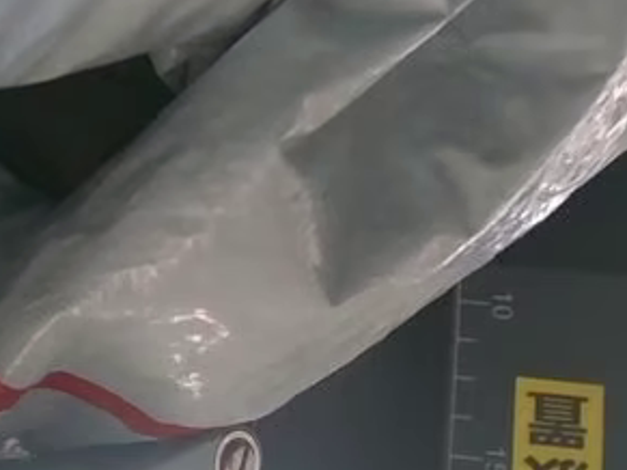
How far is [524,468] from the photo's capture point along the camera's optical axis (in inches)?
9.58

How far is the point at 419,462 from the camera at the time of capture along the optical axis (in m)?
0.243

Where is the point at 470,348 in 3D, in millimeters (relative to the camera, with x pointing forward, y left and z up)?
(251, -40, -30)

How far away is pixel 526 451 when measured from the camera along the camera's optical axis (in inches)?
9.63

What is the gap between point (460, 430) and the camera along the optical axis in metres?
0.245

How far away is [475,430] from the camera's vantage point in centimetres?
24.5

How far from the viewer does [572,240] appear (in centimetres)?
26.0

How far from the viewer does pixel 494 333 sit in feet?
0.829

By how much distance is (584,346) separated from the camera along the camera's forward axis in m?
0.252

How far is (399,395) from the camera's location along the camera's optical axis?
0.813 ft
